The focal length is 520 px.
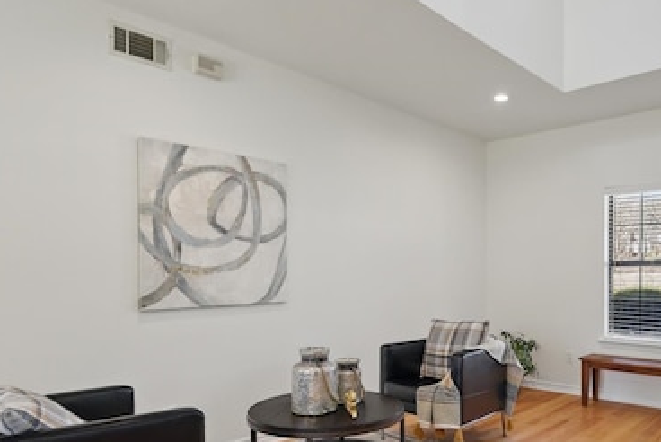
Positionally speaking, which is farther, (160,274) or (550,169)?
(550,169)

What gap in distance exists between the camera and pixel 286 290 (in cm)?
401

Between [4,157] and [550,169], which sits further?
[550,169]

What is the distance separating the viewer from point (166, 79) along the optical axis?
363cm

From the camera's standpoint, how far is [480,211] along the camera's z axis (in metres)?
5.79

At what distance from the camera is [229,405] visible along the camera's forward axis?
12.0 feet

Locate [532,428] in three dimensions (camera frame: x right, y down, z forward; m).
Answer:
(1.64, 1.68, 3.82)

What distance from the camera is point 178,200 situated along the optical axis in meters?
3.53

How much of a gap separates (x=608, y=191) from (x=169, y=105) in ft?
12.9

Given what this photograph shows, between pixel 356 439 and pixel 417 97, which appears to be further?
pixel 417 97

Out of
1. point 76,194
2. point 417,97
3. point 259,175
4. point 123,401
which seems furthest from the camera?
point 417,97

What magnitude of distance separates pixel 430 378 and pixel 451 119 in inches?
104

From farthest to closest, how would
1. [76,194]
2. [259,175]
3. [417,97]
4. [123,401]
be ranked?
[417,97] > [259,175] > [76,194] > [123,401]

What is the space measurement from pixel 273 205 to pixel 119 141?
1.06 metres

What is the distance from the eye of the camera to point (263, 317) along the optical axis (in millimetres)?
3884

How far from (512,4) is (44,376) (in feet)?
12.5

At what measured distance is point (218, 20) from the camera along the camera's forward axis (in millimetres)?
3539

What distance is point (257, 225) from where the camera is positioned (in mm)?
3861

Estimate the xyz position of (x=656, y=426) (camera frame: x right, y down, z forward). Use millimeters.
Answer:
(2670, 1680, 3689)

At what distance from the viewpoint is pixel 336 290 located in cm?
435

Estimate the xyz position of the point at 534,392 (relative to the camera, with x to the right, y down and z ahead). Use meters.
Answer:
(2.15, 1.80, 5.00)

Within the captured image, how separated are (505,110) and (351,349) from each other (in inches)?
104

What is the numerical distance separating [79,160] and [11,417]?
175 cm
